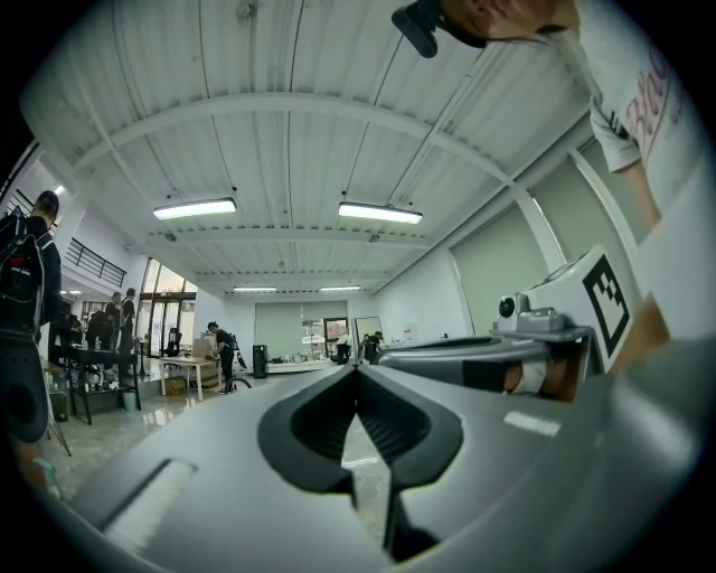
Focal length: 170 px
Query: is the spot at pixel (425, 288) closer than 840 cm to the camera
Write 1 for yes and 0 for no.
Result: 1
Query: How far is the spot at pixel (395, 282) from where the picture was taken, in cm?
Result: 480.8 cm
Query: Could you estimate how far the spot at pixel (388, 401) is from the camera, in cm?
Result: 7.9 cm
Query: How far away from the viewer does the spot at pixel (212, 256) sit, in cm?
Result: 287.0 cm
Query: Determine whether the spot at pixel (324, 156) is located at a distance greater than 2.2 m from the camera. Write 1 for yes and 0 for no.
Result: 0
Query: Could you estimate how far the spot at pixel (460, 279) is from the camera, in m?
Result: 2.930 m
